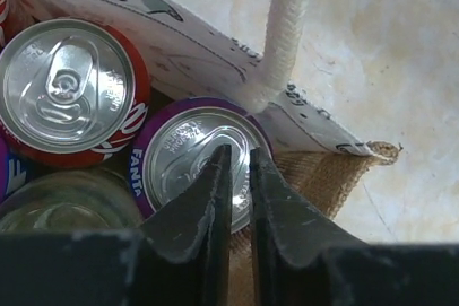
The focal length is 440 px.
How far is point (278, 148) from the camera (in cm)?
21.0
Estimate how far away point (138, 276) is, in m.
0.040
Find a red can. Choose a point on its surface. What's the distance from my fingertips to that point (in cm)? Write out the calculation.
Where the fingertips would meet: at (241, 159), depth: about 14.9 cm
Red can: at (70, 81), depth: about 17.4 cm
Forward = object depth - fingertip depth = 17.4 - 14.9 = 2.5 cm
Right of the fingertips: about -6.7 cm
Down from the fingertips: about -2.7 cm
Distance = sqrt(forward^2 + right^2 + down^2) = sqrt(2.5^2 + (-6.7)^2 + (-2.7)^2) = 7.6 cm
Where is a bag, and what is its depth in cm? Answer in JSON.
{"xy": [193, 61], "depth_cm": 18.8}
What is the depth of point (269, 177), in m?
0.114
